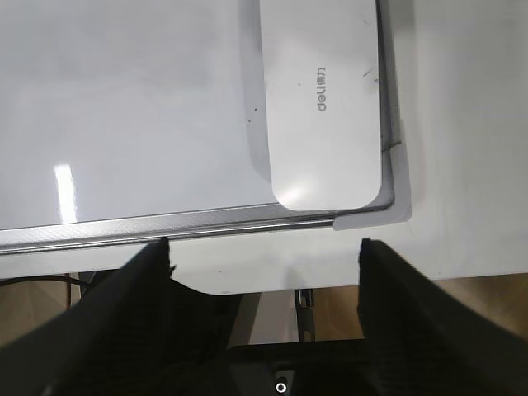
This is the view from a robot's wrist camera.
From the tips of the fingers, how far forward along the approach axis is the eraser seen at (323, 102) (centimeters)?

Around 11.3 cm.

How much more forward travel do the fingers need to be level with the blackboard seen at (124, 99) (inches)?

Around 6.4 in.

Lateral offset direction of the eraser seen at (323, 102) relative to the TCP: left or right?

Right.

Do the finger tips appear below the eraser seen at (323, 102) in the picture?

Yes.

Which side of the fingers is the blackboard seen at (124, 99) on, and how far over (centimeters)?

Left 8.5 cm.

